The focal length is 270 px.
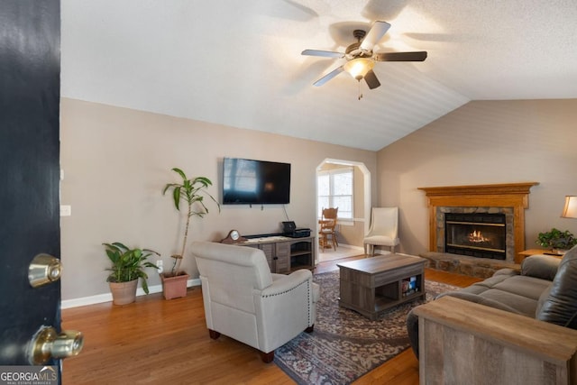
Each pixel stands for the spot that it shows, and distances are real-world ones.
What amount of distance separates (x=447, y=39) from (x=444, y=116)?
9.83 ft

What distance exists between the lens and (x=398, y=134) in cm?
584

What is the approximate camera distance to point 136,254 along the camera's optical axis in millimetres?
3309

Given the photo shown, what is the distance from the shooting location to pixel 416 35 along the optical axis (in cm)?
274

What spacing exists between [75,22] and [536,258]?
506cm

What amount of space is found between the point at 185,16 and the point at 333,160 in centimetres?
386

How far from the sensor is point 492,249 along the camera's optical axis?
4715mm

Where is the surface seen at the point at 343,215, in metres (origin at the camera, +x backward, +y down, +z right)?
(-7.38, 0.62, 1.51)

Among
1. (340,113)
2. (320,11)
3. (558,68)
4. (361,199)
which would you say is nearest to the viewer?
(320,11)

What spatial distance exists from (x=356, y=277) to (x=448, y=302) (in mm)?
1413

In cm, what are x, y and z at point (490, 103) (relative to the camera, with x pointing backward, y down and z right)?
(-467, -156, 354)

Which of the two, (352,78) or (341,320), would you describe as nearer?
(341,320)

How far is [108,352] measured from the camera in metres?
2.21

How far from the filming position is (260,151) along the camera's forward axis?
466 centimetres

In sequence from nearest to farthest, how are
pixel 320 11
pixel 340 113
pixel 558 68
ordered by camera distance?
pixel 320 11 → pixel 558 68 → pixel 340 113

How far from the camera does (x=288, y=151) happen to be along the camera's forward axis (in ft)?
16.5

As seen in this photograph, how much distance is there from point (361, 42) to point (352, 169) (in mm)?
4829

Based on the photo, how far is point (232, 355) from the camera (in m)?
2.16

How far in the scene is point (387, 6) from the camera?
2.32 metres

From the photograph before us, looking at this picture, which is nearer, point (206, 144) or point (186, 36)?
point (186, 36)

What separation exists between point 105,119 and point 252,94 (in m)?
1.92

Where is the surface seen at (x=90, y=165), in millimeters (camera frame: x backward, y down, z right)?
(-3293, -333, -2440)
